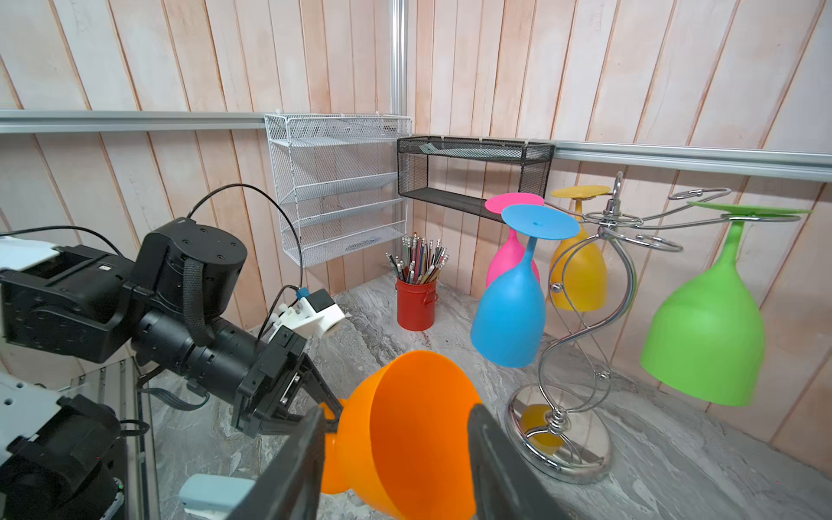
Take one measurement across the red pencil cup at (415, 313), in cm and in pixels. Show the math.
Actual size ≈ 11.0 cm
Edges: (415, 331), (417, 284)
Size in pixels = sqrt((417 - 415)^2 + (331 - 284)^2) = 47 px
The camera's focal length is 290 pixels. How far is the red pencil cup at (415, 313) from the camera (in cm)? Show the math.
Distance from the camera = focal length * actual size / size in pixels = 290 * 11.0 / 47 = 67.9 cm
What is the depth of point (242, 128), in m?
0.626
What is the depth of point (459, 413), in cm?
19.1
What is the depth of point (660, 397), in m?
0.509
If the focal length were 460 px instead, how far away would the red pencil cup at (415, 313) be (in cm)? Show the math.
Distance from the camera = focal length * actual size / size in pixels = 460 * 11.0 / 47 = 107.7 cm
